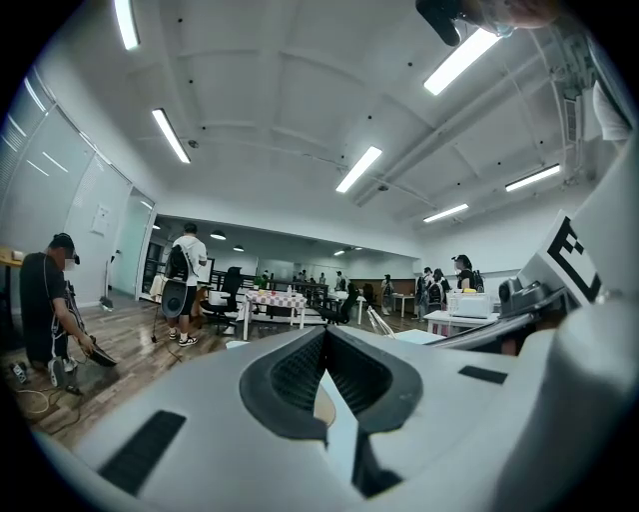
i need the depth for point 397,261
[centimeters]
Approximately 513.5 cm
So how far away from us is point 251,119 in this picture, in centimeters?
Approximately 197.4 cm
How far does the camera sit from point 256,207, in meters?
Approximately 3.250 m
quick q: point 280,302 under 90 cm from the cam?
No
